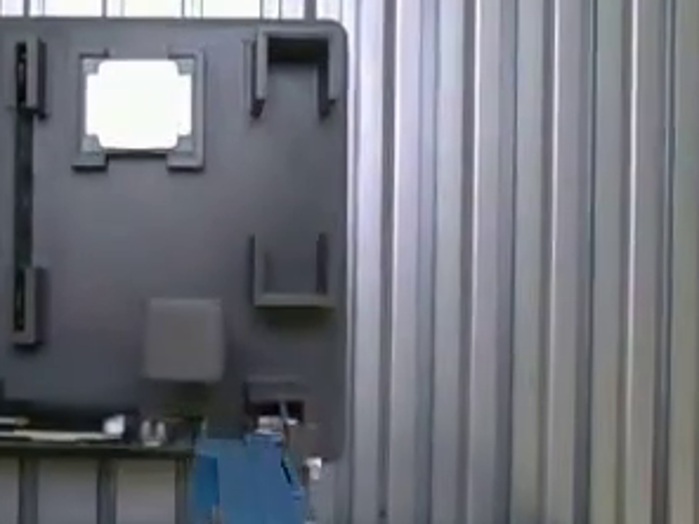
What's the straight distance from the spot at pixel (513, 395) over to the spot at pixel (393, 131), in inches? 5.7 in
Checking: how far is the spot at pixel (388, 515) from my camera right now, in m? 0.465 m
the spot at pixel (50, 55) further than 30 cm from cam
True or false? true
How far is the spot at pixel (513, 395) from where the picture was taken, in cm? 47.6 cm
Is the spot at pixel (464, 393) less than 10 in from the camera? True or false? false
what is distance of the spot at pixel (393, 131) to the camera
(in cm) 47.2 cm
